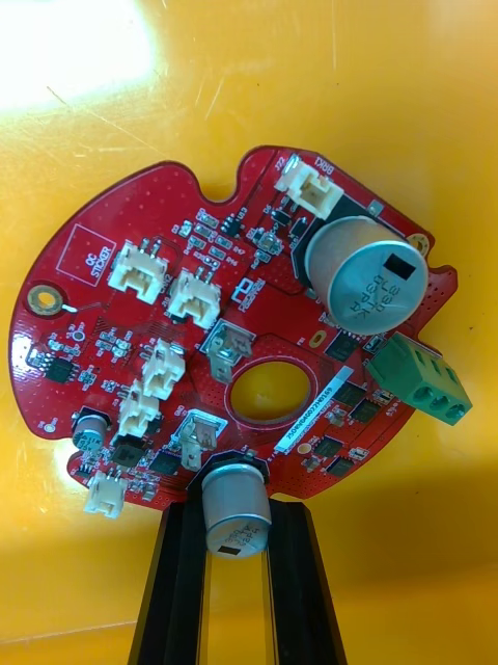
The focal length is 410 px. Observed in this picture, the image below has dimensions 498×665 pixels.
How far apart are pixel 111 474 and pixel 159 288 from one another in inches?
2.16

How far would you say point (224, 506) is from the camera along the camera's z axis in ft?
0.299

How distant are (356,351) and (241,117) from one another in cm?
5.4

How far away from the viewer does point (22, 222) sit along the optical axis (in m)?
0.084

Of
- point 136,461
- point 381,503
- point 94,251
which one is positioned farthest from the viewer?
point 381,503

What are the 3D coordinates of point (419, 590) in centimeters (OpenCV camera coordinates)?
(5.8, 8.6, 12.9)

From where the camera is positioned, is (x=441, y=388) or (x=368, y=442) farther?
(x=368, y=442)

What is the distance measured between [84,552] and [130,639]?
37 millimetres

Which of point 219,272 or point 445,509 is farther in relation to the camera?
point 445,509

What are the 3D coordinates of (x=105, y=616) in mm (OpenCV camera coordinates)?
(-43, 94, 129)

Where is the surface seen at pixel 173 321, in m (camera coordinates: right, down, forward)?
(-0.013, 0.000, 0.081)

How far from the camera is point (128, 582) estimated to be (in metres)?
0.125

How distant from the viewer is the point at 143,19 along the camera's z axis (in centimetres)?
7.2

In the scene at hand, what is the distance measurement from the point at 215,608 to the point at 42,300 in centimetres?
11.6

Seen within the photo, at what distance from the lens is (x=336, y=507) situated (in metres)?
0.119

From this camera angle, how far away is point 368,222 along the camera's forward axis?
71 millimetres

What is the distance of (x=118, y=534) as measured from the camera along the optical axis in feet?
0.386

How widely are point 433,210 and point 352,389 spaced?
43 mm

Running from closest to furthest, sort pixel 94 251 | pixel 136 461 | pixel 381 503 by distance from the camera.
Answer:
pixel 94 251 → pixel 136 461 → pixel 381 503

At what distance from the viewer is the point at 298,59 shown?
76 millimetres

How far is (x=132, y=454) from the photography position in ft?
0.311

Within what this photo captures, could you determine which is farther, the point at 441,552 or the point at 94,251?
the point at 441,552

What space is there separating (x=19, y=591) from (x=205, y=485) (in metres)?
0.077
